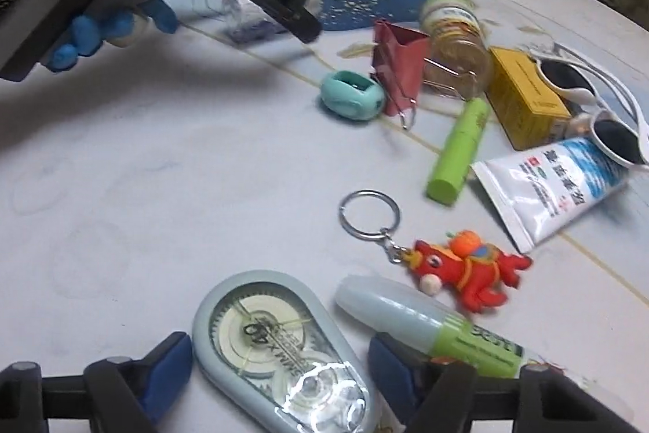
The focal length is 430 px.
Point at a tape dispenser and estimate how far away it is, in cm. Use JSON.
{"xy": [286, 361], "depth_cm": 15.6}
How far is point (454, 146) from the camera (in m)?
0.218
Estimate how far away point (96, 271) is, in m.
0.197
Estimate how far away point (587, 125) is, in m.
0.208
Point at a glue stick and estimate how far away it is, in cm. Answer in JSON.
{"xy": [437, 327], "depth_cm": 15.6}
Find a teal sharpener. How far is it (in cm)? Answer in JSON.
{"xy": [353, 96], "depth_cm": 23.8}
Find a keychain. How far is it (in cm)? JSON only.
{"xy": [460, 269], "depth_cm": 17.9}
